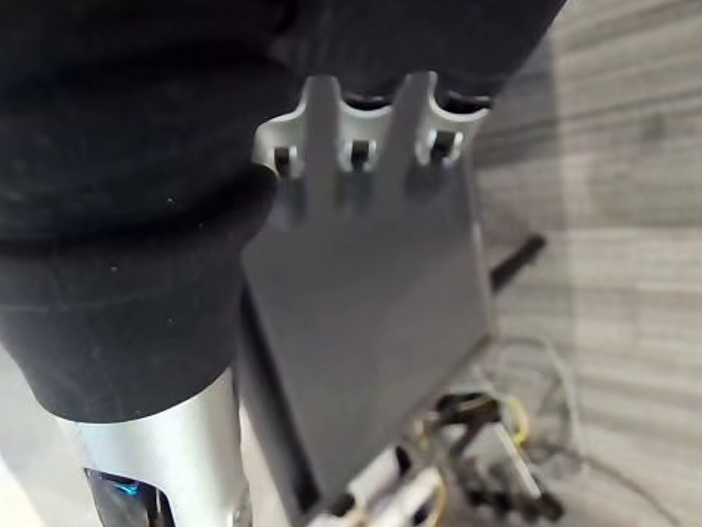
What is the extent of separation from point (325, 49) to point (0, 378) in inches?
9.60

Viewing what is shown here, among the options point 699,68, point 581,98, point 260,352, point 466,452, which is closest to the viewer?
point 260,352

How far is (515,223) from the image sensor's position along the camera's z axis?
2.396 ft

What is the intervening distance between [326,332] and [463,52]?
0.308 m

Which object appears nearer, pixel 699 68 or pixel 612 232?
pixel 699 68

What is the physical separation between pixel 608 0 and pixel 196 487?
2.193 ft

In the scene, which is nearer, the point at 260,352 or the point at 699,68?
the point at 260,352

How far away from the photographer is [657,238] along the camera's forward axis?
0.609 meters

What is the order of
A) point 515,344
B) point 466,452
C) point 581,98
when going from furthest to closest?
point 466,452 → point 515,344 → point 581,98

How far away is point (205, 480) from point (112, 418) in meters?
0.022

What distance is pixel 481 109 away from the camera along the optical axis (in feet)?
0.317

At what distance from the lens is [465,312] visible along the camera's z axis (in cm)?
50.9

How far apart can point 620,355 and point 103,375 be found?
80.0 cm

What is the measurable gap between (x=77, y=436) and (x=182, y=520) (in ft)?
0.079

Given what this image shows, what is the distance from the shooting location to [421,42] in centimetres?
6.5

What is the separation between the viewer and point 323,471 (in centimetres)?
37.2

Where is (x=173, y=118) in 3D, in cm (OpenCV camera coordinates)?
(-1.8, -1.4, 4.3)

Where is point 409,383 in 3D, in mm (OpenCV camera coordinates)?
(58, 120, 446)

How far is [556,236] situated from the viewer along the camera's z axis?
27.45 inches

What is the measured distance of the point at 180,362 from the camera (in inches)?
2.44

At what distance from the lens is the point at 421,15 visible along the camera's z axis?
0.198 ft

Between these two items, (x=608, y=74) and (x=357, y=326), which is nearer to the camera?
(x=357, y=326)

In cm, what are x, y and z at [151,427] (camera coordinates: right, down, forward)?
(-3.1, 2.5, 6.5)
